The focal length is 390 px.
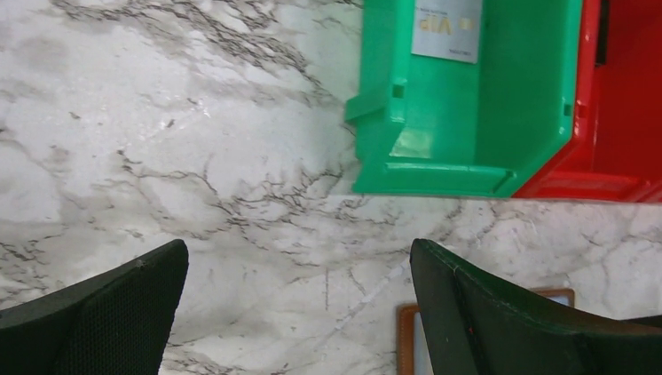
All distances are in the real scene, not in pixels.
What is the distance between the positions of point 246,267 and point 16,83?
17.7cm

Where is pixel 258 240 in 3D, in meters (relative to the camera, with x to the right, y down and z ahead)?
(-0.050, 0.037, 0.264)

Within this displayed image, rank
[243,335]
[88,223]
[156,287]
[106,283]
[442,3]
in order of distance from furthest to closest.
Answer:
[442,3] → [243,335] → [88,223] → [156,287] → [106,283]

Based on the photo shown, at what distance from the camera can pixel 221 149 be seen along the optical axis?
0.255 m

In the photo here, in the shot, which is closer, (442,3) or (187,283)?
(187,283)

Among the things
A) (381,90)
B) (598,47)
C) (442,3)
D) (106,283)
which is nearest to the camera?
(106,283)

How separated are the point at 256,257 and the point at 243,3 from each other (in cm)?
17.0

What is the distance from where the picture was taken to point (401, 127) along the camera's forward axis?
20.7 centimetres

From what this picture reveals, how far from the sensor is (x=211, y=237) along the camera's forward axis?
25.5 centimetres

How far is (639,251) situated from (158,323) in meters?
0.424

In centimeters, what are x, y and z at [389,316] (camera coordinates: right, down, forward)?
(4.5, 10.0, 29.5)

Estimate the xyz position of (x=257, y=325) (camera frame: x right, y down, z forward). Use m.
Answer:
(-0.052, 0.097, 0.267)

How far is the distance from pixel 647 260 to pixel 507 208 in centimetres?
16.9

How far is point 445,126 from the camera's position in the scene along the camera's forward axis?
29.9 centimetres

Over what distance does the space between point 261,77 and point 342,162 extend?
0.266ft

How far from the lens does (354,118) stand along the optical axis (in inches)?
10.47

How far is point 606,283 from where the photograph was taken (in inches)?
14.02

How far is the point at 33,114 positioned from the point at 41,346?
0.701ft

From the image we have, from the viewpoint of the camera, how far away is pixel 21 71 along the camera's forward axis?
0.724ft

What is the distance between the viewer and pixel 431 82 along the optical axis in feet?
0.965

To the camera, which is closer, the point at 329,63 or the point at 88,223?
the point at 88,223

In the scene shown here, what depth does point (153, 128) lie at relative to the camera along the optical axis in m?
0.242

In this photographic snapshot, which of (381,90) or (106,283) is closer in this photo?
(106,283)
